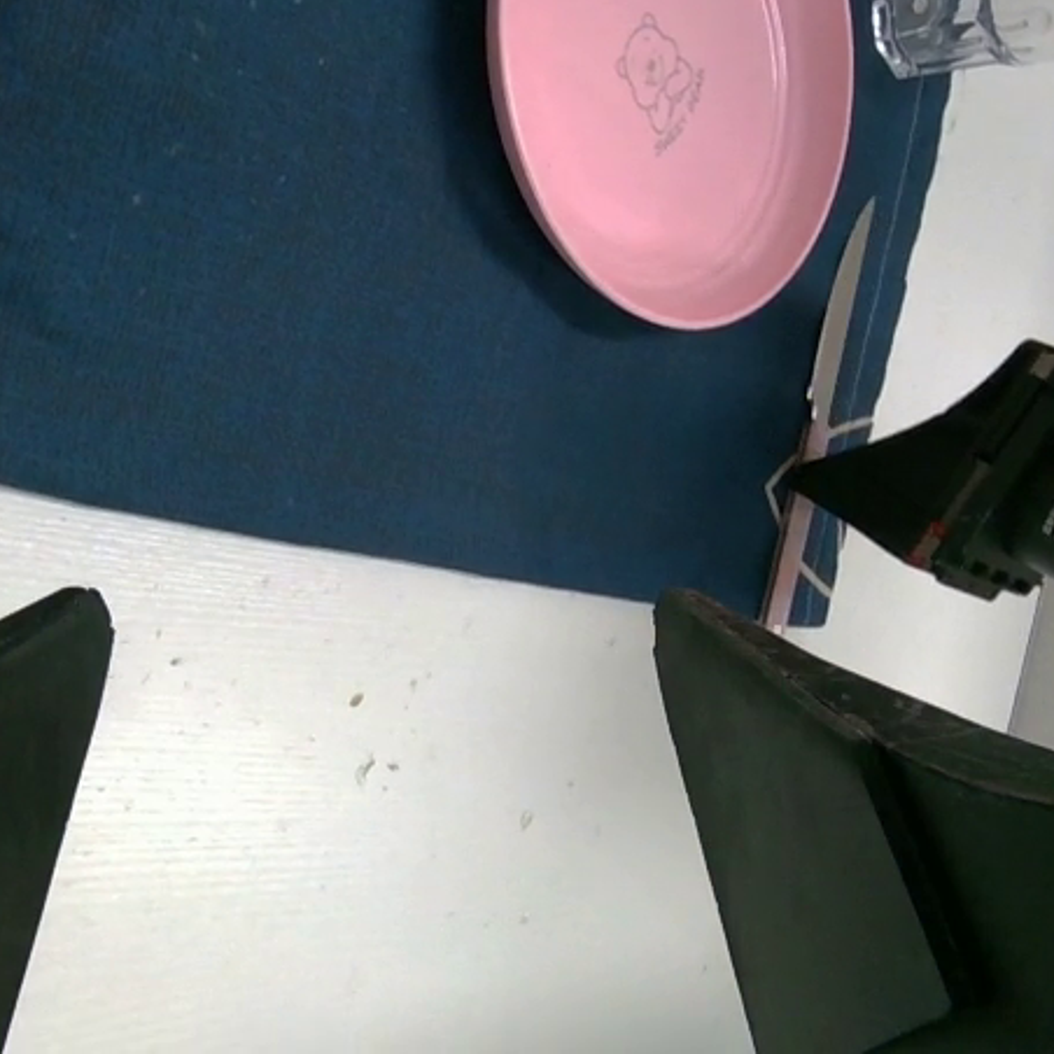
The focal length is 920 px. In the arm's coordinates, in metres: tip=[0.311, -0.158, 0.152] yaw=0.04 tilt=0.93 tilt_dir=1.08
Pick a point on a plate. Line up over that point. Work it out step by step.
Plate: at (675, 68)
Going straight down, the gripper lands at: (120, 515)
Error right in the image ≈ 0.224 m
Error up in the image ≈ 0.162 m
Image right, in the arm's axes = (cos(yaw), sin(yaw)) = (cos(0.04), sin(0.04)) = (0.999, 0.040)
Image up, in the arm's axes = (-sin(yaw), cos(yaw)) = (-0.040, 0.999)
Move = error right × image right + error up × image up = 0.224 × (0.999, 0.040) + 0.162 × (-0.040, 0.999) = (0.217, 0.171) m
New position = tip + move = (0.311, -0.158) + (0.217, 0.171) = (0.528, 0.013) m
Distance to move = √(0.217² + 0.171²) = 0.276 m
Lined up already (within 0.02 m)? 0.276 ≥ 0.02, so no
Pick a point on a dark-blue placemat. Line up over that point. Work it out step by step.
Dark-blue placemat: at (199, 255)
Going straight down, the gripper lands at: (120, 515)
Error right in the image ≈ 0.025 m
Error up in the image ≈ 0.075 m
Image right, in the arm's axes = (cos(yaw), sin(yaw)) = (cos(0.04), sin(0.04)) = (0.999, 0.040)
Image up, in the arm's axes = (-sin(yaw), cos(yaw)) = (-0.040, 0.999)
Move = error right × image right + error up × image up = 0.025 × (0.999, 0.040) + 0.075 × (-0.040, 0.999) = (0.022, 0.076) m
New position = tip + move = (0.311, -0.158) + (0.022, 0.076) = (0.333, -0.082) m
Distance to move = √(0.022² + 0.076²) = 0.079 m
Lined up already (within 0.02 m)? 0.079 ≥ 0.02, so no
